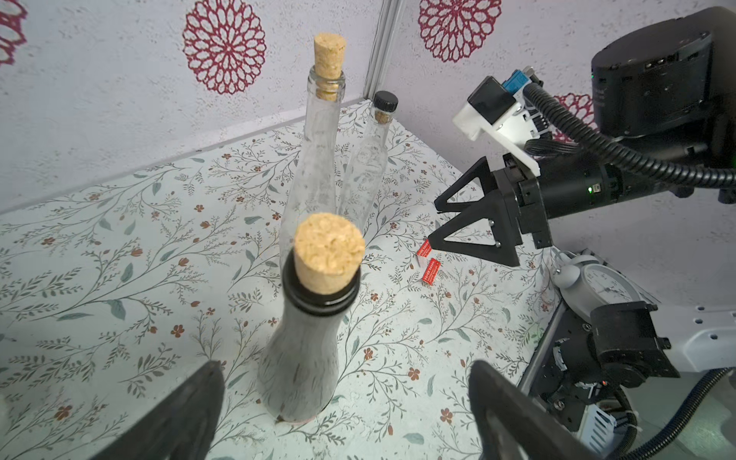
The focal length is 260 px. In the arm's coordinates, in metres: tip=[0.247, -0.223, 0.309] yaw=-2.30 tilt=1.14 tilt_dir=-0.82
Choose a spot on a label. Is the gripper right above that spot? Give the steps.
Label: at (433, 267)
Going straight down, the gripper lands at: (307, 422)
Error right in the image ≈ 0.218 m
Error up in the image ≈ 0.230 m
Image right, in the arm's axes = (cos(yaw), sin(yaw)) = (cos(-2.30), sin(-2.30)) = (-0.666, -0.746)
Image up, in the arm's axes = (-sin(yaw), cos(yaw)) = (0.746, -0.666)
Move = error right × image right + error up × image up = 0.218 × (-0.666, -0.746) + 0.230 × (0.746, -0.666) = (0.026, -0.316) m
New position = tip + move = (0.247, -0.223) + (0.026, -0.316) = (0.273, -0.539) m
Distance to move = √(0.026² + (-0.316)²) = 0.317 m
Lined up (within 0.02 m)? 0.317 ≥ 0.02, so no
